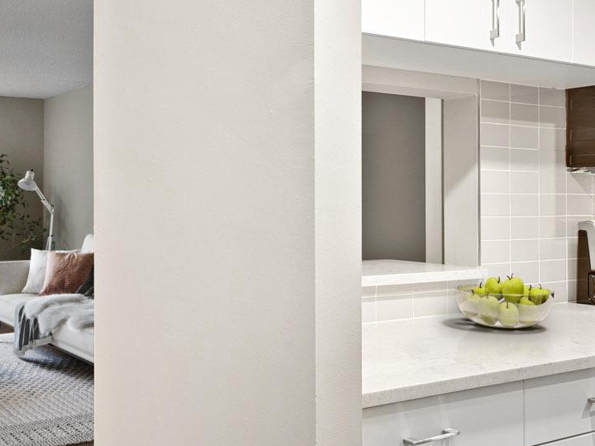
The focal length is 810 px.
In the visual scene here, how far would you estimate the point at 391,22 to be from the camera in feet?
7.10

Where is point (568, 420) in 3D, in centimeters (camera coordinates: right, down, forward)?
(63, 47, 206)

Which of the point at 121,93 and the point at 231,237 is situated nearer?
the point at 231,237

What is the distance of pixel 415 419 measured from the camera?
1722mm

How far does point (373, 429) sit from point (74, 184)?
6.91 metres

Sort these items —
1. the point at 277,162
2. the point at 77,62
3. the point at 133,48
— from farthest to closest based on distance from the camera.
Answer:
the point at 77,62, the point at 133,48, the point at 277,162

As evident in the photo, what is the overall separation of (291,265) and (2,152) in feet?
25.5

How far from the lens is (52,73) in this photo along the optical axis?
680 cm

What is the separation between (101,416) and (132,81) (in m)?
0.85

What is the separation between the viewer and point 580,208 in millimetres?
3254

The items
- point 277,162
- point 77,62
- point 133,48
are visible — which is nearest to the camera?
point 277,162

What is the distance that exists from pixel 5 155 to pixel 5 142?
14cm

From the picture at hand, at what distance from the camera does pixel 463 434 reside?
1.82 meters

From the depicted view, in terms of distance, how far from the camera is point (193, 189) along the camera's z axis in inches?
63.7

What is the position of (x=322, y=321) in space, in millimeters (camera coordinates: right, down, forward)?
(33, 157, 1331)

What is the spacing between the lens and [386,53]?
240 centimetres

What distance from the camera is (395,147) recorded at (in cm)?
298

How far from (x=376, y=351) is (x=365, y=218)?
0.87 metres

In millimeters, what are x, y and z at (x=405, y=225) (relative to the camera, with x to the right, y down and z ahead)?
(375, 4, 3011)

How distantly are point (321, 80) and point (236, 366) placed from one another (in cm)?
55

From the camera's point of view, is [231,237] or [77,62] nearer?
[231,237]

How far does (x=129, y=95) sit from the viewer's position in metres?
1.84
